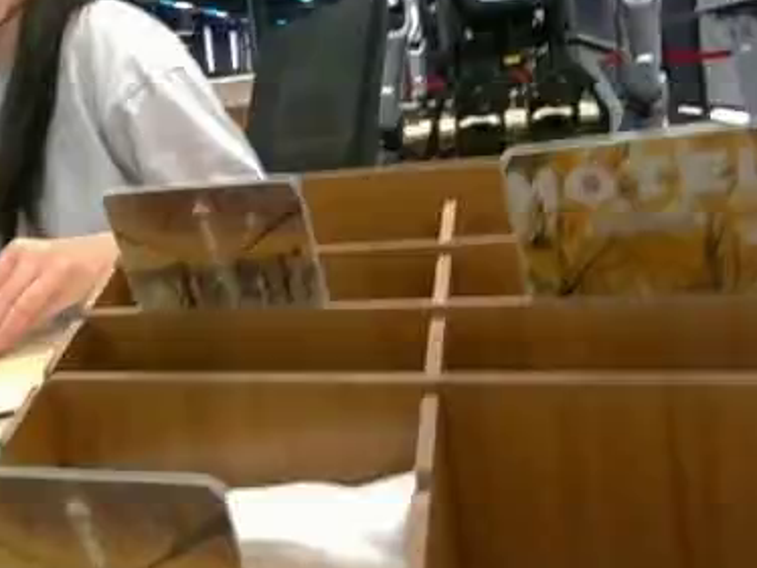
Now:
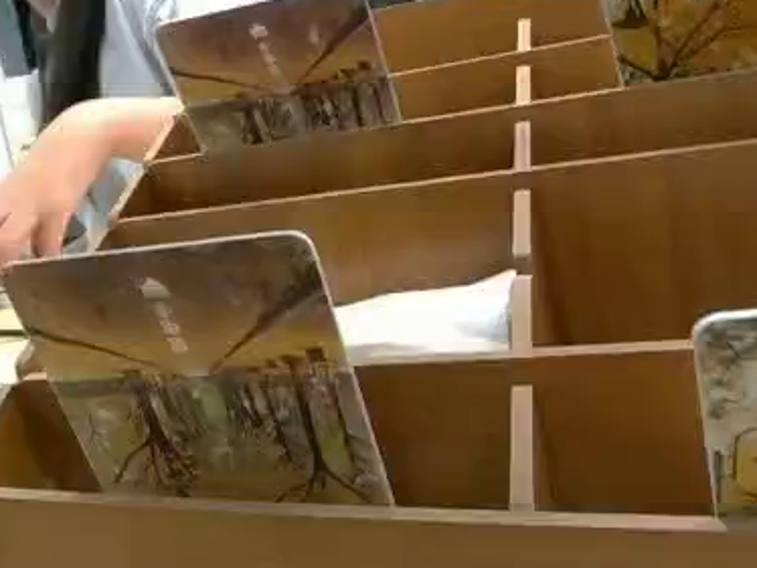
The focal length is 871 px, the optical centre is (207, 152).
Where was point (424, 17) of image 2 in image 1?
[355, 188]
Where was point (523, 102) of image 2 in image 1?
[439, 299]
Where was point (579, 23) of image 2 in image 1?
[499, 212]
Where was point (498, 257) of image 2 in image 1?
[406, 455]
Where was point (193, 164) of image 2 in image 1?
[129, 322]
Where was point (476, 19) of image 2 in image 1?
[405, 194]
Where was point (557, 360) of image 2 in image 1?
out of view
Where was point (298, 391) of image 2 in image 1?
out of view
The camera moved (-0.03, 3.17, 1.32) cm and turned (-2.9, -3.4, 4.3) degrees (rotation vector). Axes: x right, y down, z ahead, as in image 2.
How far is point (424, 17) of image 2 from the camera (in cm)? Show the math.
In image 1: (355, 188)
Lens distortion: small
Corrected for the turn = (355, 188) rotated by (2.9, 3.4, -4.3) degrees = (409, 131)
Parallax in y = 131 − 17 = 114 px
Pixels from centre = 131 − 152 = -21 px
Depth = (focal length × move down − pixels from centre × move ahead) / parallax = (871 × 3.17 − (-21) × 1.32) / 114 = (2761.07 − (-27.72)) / 114 = 2788.79 / 114 = 24.5 cm
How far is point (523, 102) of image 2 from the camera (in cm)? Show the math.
In image 1: (439, 299)
Lens distortion: small
Corrected for the turn = (439, 299) rotated by (2.9, 3.4, -4.3) degrees = (502, 236)
Parallax in y = 236 − 102 = 134 px
Pixels from centre = 236 − 152 = 84 px
Depth = (focal length × move down − pixels from centre × move ahead) / parallax = (871 × 3.17 − 84 × 1.32) / 134 = (2761.07 − 110.88) / 134 = 2650.19 / 134 = 19.8 cm
